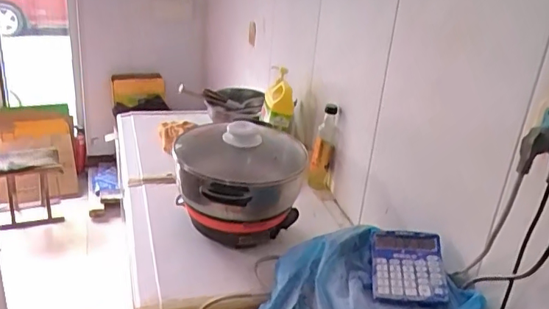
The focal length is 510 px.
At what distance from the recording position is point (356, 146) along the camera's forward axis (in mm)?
1299

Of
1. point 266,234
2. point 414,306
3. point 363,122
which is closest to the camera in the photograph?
point 414,306

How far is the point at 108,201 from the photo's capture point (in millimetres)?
2629

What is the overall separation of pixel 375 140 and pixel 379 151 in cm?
2.6

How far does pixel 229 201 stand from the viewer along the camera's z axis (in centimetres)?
98.9

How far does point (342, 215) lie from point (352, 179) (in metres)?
0.101

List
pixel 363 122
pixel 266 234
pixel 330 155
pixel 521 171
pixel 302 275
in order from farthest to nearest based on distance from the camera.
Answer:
pixel 330 155, pixel 363 122, pixel 266 234, pixel 302 275, pixel 521 171

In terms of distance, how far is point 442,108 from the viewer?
1009 millimetres

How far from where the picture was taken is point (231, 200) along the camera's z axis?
3.241 ft

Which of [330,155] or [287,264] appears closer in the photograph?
[287,264]

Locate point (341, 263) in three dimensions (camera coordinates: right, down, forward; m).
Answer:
(0.119, 0.193, 0.905)

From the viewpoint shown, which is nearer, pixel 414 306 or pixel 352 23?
pixel 414 306

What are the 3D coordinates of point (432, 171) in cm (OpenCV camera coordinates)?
(33.2, 3.6, 107.6)

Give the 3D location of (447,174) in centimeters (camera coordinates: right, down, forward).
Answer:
(35.7, 4.2, 106.0)

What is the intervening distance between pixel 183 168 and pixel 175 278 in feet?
2.352

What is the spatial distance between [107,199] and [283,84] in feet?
4.961

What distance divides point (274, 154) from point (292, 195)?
0.369 ft

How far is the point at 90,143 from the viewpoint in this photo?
8.473 ft

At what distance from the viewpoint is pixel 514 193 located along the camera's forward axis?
0.704 meters

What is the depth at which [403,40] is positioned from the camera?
1.054 m

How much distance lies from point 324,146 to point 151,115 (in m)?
0.561

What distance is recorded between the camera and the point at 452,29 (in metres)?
0.932

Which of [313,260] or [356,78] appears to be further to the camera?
[356,78]
